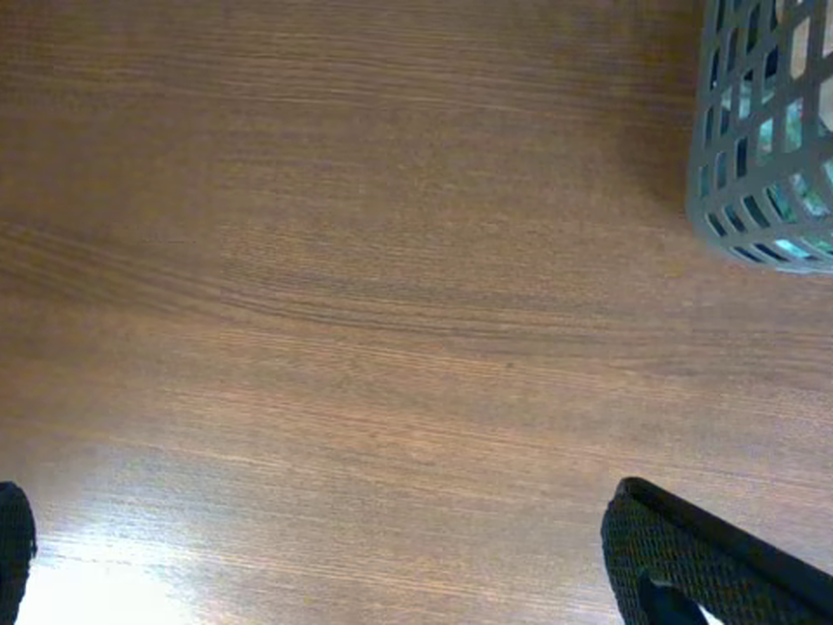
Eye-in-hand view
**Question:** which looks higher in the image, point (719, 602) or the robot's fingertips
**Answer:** The robot's fingertips

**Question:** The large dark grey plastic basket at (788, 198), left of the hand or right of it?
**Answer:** Right

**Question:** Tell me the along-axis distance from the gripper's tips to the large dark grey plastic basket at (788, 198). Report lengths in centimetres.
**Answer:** Roughly 17.8 cm

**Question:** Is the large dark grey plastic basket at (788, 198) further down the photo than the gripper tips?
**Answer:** No

